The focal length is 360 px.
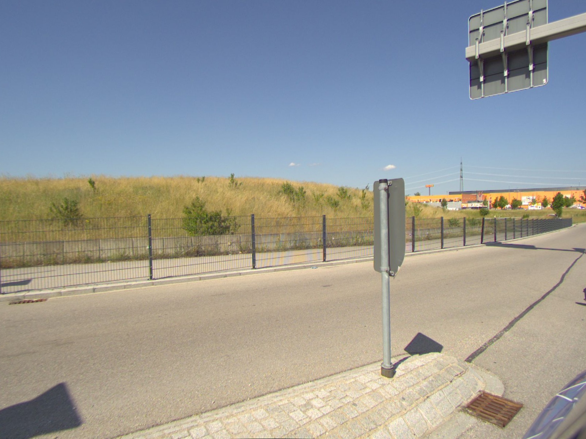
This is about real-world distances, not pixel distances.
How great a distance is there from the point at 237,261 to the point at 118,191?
1284cm

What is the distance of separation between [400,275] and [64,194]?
16.1m

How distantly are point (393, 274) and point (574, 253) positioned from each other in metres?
11.0

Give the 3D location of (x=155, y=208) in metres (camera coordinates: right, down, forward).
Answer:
(-6.74, -0.50, 17.46)

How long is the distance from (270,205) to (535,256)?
49.1ft

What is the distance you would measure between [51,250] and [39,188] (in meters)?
11.2

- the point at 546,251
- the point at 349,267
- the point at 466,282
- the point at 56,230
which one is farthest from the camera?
the point at 546,251

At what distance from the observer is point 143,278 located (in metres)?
8.03

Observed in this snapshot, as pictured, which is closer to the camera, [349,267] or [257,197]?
[349,267]

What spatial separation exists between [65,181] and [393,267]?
73.1 feet

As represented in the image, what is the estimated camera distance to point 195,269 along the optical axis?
9.26m

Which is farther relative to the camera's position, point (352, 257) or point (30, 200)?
point (30, 200)

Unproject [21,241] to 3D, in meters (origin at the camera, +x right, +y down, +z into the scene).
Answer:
(-9.24, 0.72, 11.93)

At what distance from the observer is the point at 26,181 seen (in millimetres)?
19819

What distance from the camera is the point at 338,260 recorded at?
1062 cm

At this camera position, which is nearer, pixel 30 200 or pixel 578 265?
pixel 578 265

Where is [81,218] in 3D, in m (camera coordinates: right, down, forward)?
(-9.21, -0.02, 15.41)

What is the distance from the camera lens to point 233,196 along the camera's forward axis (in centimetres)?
2230

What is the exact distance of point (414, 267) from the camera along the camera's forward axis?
10307mm

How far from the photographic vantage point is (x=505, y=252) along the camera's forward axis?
15.0 metres

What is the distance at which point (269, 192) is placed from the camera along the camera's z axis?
1036 inches

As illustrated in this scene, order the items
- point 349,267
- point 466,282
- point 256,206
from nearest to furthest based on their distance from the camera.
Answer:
point 466,282 < point 349,267 < point 256,206

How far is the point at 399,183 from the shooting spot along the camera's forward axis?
2.85 metres
